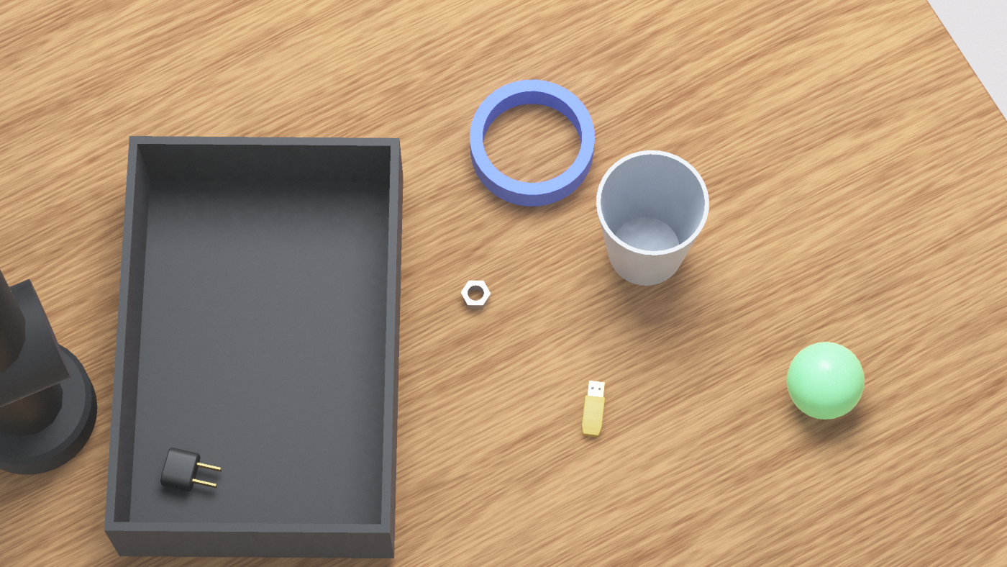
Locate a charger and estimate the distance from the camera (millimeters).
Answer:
(183, 470), 1854 millimeters

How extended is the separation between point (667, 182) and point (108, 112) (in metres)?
0.440

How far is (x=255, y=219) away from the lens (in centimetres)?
193.7

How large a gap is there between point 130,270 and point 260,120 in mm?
184

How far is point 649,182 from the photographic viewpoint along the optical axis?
74.36 inches

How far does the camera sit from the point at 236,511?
6.100ft

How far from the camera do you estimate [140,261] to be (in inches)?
74.88

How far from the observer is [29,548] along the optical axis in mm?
1853

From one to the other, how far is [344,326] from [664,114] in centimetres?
30.0

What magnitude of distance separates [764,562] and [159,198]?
21.03 inches

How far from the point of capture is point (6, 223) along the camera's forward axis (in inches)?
76.36

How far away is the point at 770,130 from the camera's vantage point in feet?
6.448

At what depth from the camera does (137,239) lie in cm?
188.6

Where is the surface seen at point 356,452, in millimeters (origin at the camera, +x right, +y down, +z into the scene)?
(-108, 124, 1875)

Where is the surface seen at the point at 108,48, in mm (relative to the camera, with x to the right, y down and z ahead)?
(-309, -184, 1989)

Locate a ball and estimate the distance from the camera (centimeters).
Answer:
(825,380), 183.8 centimeters

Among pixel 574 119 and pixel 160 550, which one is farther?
pixel 574 119
